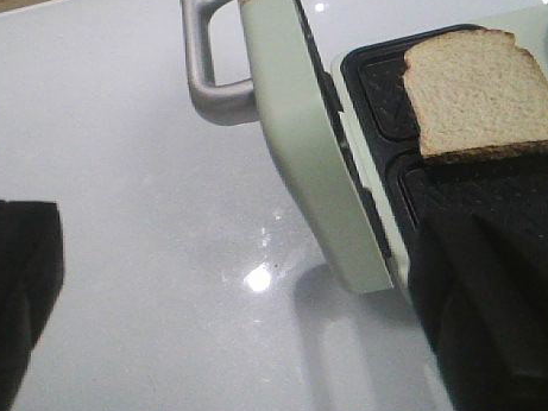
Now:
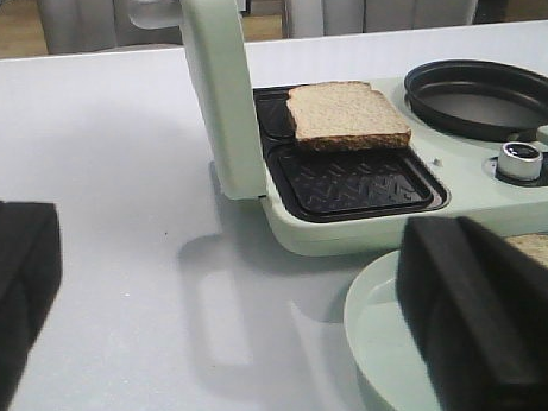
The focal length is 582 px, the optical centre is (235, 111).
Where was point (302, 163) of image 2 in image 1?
[430, 181]
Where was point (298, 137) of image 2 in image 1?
[424, 151]
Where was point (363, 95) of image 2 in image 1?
[505, 57]
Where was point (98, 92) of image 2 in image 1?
[177, 36]
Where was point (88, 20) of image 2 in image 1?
out of view
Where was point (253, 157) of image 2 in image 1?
[374, 270]
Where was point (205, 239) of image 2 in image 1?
[319, 269]
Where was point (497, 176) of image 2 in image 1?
out of view
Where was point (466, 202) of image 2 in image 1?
out of view
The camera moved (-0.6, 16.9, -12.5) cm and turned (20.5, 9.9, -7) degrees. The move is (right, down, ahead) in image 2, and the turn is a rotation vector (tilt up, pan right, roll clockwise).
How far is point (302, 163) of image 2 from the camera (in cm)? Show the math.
Same point in image 1: (430, 181)
Lens distortion: small
With the camera's turn undone = (430, 181) rotated by (-20.5, -9.9, 7) degrees = (315, 424)
Disparity in y = 424 − 163 = 261 px
Pixels from centre = 424 − 111 = 313 px
Depth = (focal length × move down − pixels from centre × move ahead) / disparity = (582 × 16.9 − 313 × (-12.5)) / 261 = (9835.8 − (-3912.5)) / 261 = 13748.3 / 261 = 52.7 cm
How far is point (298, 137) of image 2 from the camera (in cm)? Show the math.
Same point in image 1: (424, 151)
Lens distortion: small
With the camera's turn undone = (424, 151) rotated by (-20.5, -9.9, 7) degrees = (310, 388)
Disparity in y = 388 − 137 = 251 px
Pixels from centre = 388 − 111 = 277 px
Depth = (focal length × move down − pixels from centre × move ahead) / disparity = (582 × 16.9 − 277 × (-12.5)) / 251 = (9835.8 − (-3462.5)) / 251 = 13298.3 / 251 = 53.0 cm
